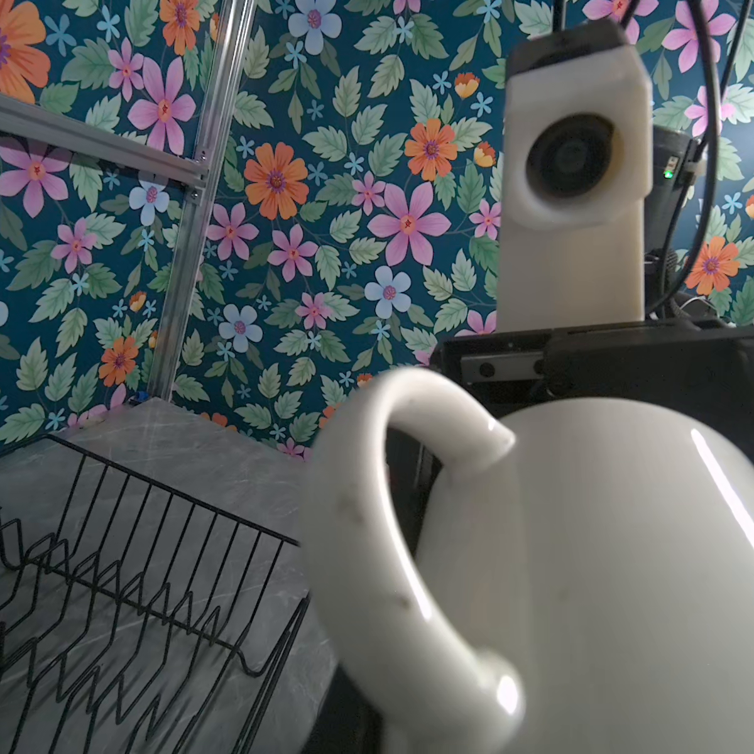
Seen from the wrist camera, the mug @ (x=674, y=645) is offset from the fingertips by 2.8 cm right.
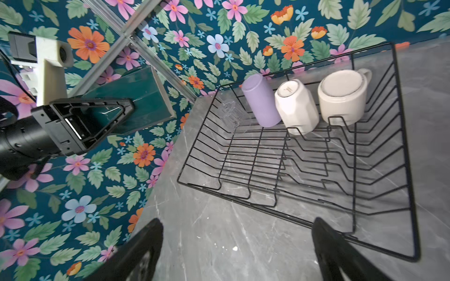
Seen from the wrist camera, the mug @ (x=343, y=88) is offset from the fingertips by 20.8 cm right.
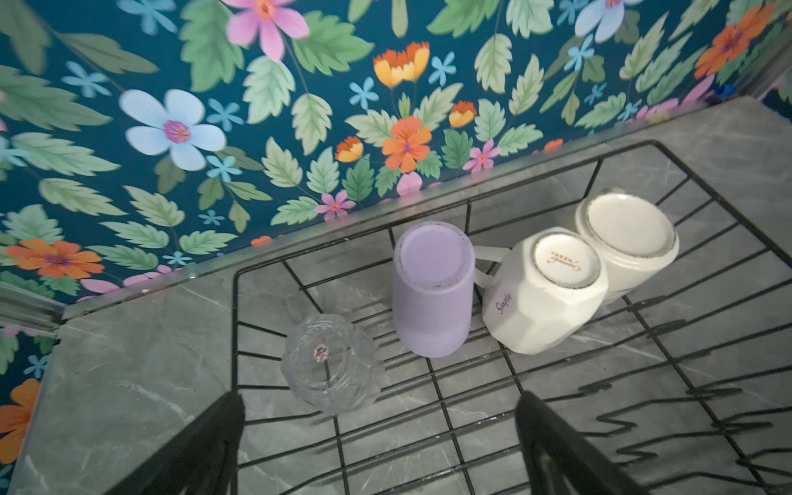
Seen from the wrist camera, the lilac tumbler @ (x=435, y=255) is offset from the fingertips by 3.9 cm right.
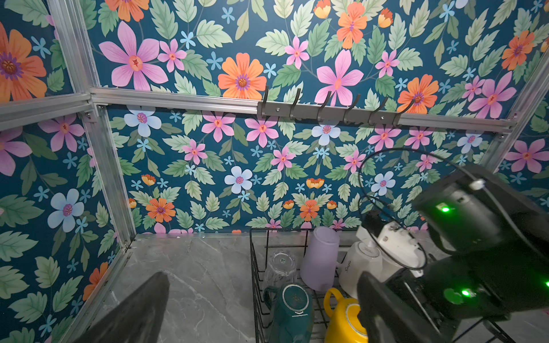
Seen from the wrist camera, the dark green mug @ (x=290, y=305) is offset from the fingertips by 4.3 cm right.
